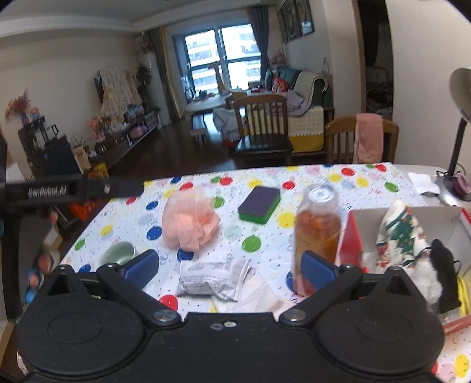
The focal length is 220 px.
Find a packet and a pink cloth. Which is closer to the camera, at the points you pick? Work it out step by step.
Packet: at (221, 280), depth ≈ 33.3 cm
Pink cloth: at (368, 144), depth ≈ 94.5 cm
Depths: 33.3 < 94.5
Answer: packet
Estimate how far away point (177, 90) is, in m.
4.414
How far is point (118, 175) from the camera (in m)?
2.798
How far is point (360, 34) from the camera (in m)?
1.308
